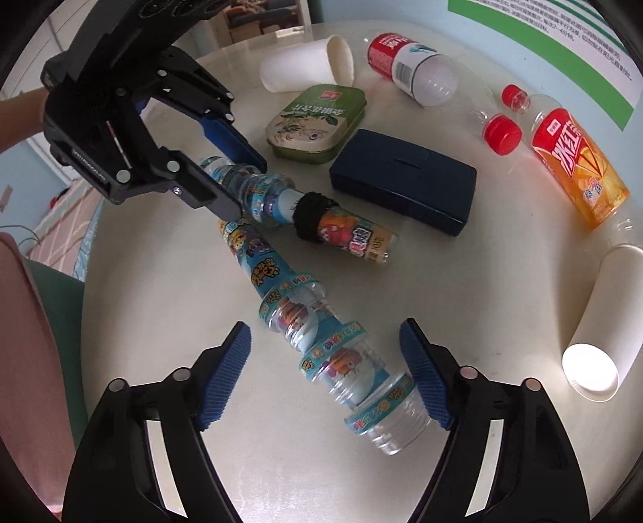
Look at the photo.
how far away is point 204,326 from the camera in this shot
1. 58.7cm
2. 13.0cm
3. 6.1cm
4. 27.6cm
2. 13.0cm

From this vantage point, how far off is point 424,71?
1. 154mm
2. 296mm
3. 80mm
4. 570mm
1. 154mm

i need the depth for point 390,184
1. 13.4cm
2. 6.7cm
1. 13.4cm

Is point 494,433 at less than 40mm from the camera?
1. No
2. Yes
1. No

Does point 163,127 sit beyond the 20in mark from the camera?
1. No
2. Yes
1. No

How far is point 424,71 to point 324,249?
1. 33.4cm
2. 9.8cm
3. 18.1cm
3. 18.1cm

